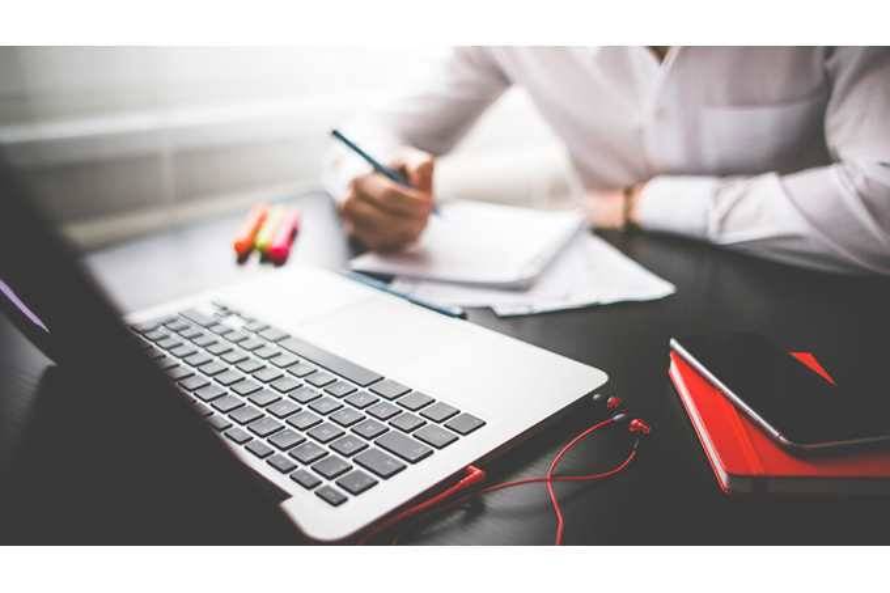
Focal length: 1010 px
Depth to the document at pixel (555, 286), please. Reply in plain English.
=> Around 32.1 inches.
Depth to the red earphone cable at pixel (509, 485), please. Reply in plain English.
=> Around 22.3 inches.
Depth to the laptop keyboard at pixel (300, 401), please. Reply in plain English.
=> Around 24.5 inches.
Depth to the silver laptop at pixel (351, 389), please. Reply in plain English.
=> Around 24.9 inches.
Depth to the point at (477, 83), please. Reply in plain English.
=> Around 47.4 inches.
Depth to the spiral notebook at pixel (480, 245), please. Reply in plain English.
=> Around 35.4 inches.
